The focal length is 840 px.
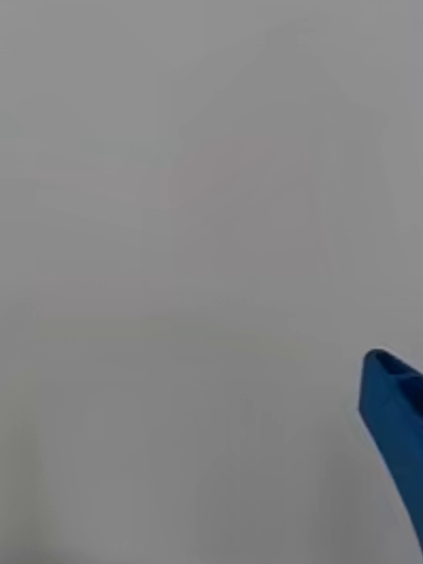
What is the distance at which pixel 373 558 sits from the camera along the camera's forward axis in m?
0.24

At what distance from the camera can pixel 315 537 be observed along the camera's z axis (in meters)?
0.24

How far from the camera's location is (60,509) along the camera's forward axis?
0.24 meters

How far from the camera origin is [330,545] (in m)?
0.24
